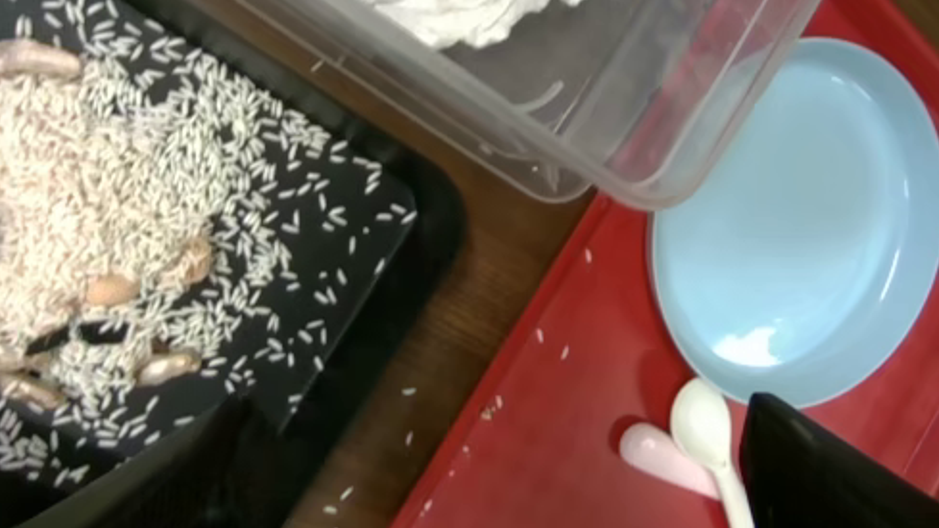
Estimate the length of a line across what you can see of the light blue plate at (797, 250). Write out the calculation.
Actual span ~ 18.3 cm
Opposite edges: (700, 371), (923, 105)
Span in the image = sqrt((923 - 700)**2 + (371 - 105)**2) = 347 px
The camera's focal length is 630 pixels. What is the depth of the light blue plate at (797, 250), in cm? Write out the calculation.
Distance = focal length * actual span / span in the image = 630 * 18.3 / 347 = 33.2 cm
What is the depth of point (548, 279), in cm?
28.6
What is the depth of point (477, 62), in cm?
25.7
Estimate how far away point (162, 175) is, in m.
0.227
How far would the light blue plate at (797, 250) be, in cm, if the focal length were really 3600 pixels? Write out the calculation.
Distance = focal length * actual span / span in the image = 3600 * 18.3 / 347 = 189.9 cm
